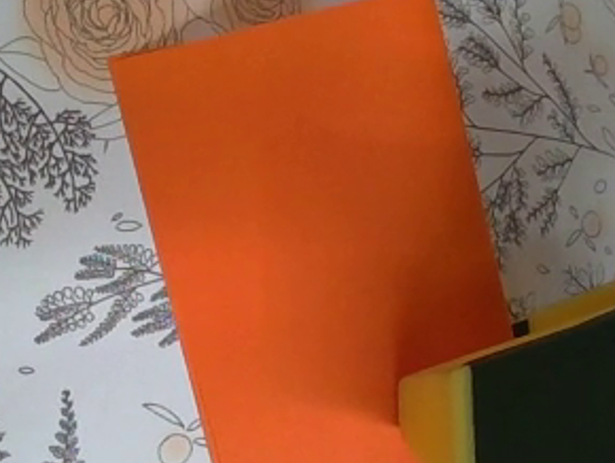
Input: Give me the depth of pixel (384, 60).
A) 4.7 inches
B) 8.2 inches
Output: B)
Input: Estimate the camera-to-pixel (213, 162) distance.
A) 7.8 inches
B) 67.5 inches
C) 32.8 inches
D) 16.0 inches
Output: A)
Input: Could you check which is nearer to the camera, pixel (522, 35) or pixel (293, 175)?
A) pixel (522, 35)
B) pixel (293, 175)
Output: B)
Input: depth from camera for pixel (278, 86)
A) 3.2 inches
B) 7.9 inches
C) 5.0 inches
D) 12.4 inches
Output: B)
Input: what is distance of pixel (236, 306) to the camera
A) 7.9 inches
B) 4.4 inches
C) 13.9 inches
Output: A)
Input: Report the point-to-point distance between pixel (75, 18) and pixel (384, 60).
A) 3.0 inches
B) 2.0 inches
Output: A)
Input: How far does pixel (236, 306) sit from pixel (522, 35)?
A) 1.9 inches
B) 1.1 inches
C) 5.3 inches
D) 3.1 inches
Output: C)
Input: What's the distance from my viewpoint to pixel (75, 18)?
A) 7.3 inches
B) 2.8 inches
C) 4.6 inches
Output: A)
